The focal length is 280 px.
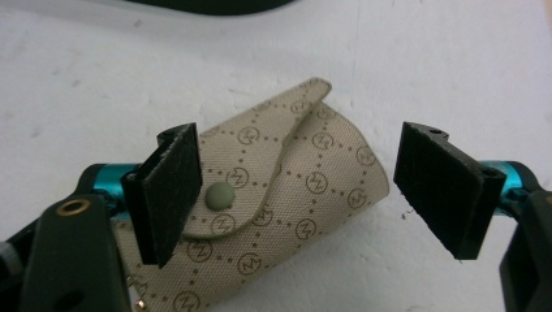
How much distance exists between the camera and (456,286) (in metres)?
0.116

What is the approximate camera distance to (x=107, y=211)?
0.065 m

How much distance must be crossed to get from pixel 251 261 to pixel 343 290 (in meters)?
0.039

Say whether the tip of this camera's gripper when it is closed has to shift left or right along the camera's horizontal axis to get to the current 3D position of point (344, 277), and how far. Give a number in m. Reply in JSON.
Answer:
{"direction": "right", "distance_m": 0.020}

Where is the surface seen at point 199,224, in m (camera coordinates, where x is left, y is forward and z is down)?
(0.027, 0.100, 0.024)

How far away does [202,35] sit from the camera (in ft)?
0.546

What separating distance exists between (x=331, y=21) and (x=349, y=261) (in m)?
0.138

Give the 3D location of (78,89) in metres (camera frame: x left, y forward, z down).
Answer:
(0.105, 0.150, -0.036)

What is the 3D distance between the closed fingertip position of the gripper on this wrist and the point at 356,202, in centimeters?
3.2

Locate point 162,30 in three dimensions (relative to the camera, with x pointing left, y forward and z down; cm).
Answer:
(6.7, 16.7, -7.5)

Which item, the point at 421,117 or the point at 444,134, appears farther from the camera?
the point at 421,117

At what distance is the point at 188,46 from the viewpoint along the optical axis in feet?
0.535

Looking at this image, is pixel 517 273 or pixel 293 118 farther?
pixel 293 118

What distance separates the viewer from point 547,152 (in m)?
0.141

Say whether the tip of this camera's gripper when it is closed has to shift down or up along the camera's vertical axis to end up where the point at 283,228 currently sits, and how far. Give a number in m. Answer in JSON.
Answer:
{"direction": "down", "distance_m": 0.023}

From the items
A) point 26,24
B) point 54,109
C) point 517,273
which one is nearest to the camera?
point 517,273

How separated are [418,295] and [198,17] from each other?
0.186m

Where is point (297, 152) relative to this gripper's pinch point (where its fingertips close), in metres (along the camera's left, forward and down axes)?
(0.000, 0.005, -0.008)

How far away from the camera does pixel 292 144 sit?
12.0cm

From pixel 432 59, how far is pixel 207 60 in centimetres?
12.9

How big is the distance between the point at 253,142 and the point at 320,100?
0.134 feet

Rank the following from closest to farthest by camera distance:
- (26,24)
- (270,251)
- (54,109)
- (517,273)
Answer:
(517,273), (270,251), (54,109), (26,24)

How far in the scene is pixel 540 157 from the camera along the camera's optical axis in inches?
5.50

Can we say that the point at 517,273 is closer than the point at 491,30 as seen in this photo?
Yes

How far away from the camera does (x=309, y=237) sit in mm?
119

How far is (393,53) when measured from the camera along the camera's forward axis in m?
0.164

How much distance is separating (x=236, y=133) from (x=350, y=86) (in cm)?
7.3
